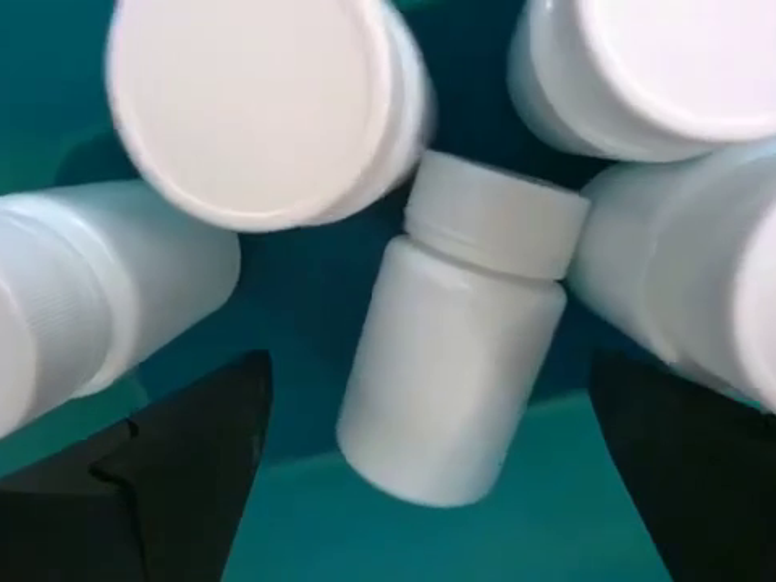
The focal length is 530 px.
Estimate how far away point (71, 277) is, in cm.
8.2
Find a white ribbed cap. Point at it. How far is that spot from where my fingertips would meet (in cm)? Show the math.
Where the fingertips would meet: at (446, 376), depth ≈ 10.9 cm
White ribbed cap: at (492, 217), depth ≈ 8.7 cm
Forward = object depth - fingertip depth = 8.7 - 10.9 = -2.2 cm
Right of the fingertips ≈ 0.6 cm
Down from the fingertips ≈ -3.0 cm
Total distance = √(forward² + right² + down²) = √((-2.2)² + 0.6² + (-3.0)²) = 3.8 cm
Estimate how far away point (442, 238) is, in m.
0.091
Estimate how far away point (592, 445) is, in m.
0.145
